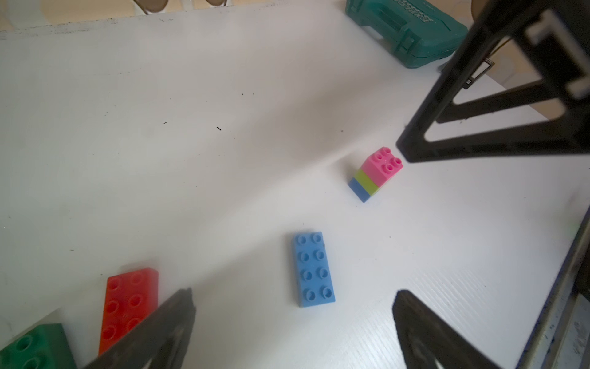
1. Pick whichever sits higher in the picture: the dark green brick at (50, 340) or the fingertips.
the fingertips
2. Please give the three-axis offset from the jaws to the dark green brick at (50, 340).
left: 18.1cm, down: 7.8cm, forward: 2.5cm
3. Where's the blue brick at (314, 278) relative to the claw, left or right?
right
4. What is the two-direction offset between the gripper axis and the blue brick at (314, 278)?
right: 2.0cm, down: 7.8cm
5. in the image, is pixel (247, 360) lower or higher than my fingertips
lower
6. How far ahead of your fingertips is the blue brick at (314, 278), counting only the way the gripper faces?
7.6cm
